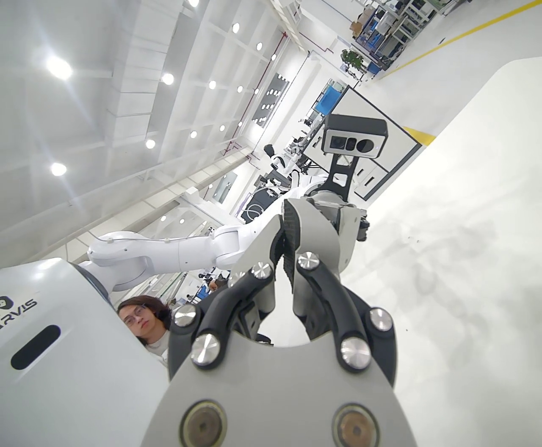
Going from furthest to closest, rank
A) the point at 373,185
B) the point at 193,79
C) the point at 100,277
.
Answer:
the point at 193,79
the point at 373,185
the point at 100,277

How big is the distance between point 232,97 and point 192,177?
244.0 cm

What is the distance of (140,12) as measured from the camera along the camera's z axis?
7.853ft

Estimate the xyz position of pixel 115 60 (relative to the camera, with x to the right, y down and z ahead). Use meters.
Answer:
(-2.213, -2.125, 2.642)

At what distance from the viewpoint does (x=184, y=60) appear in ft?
11.224

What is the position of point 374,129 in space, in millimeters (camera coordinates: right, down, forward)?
(110, -87, 212)

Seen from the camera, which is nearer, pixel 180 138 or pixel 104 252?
pixel 104 252

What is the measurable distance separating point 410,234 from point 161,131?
4.702m

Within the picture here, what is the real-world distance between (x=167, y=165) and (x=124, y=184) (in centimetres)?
105.3

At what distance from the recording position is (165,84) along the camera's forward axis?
3505 mm

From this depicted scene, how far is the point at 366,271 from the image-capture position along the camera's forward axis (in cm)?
40.4

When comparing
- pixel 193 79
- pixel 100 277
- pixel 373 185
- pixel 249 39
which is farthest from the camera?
pixel 249 39

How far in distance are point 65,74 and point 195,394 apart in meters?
3.767

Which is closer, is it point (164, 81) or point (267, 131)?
point (164, 81)

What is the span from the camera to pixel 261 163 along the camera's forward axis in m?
5.921

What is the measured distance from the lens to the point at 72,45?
2.101 metres

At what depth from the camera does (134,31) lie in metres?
2.488

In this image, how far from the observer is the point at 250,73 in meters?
5.357

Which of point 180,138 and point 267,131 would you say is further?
point 267,131

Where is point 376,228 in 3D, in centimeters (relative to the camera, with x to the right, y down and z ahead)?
(24.2, 3.9, 46.2)

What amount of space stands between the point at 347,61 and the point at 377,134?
666.3 cm

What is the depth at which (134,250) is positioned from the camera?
19.17 inches

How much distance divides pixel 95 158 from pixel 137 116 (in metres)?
1.016
